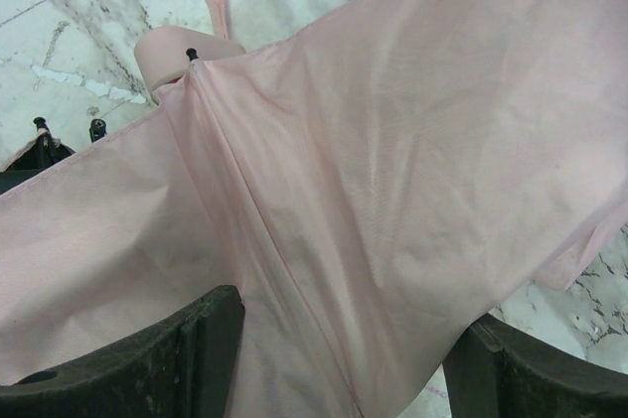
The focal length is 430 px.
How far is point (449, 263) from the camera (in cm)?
10.1
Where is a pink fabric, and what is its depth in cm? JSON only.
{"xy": [368, 168], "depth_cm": 10.7}
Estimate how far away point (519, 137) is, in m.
0.095
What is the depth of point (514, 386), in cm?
7.6
